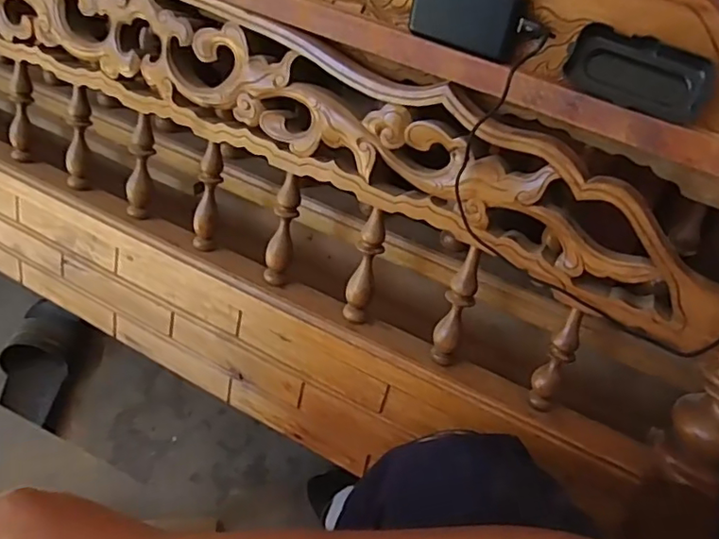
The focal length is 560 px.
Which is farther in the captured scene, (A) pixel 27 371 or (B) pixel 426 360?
(A) pixel 27 371

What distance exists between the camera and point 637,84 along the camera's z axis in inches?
16.95

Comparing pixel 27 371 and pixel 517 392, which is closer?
pixel 517 392

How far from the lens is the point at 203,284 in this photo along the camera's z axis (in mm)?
685

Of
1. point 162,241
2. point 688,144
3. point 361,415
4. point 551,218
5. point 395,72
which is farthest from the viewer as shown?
point 162,241

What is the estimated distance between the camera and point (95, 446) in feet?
2.972

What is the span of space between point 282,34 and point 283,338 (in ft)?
1.083

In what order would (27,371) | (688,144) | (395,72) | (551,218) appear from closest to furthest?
(688,144)
(551,218)
(395,72)
(27,371)

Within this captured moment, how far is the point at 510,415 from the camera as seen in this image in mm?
545

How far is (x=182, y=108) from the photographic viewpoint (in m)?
0.639

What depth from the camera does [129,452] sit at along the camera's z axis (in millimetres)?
899

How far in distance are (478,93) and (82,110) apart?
0.518 m

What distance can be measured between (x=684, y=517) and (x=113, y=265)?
70.5 centimetres

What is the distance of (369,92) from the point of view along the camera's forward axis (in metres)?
0.525

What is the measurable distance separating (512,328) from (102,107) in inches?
25.23

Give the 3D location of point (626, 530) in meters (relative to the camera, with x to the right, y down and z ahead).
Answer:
(0.258, 0.249, 0.522)

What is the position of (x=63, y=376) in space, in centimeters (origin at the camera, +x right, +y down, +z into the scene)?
(-47.3, 17.1, 96.3)

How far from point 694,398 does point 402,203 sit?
325 millimetres

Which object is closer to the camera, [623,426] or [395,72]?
[395,72]

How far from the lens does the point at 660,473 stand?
489mm

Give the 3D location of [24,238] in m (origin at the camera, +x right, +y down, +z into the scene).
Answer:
(-0.470, -0.047, 0.837)

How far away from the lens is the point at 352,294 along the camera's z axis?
0.614 m

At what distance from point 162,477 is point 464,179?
2.189ft
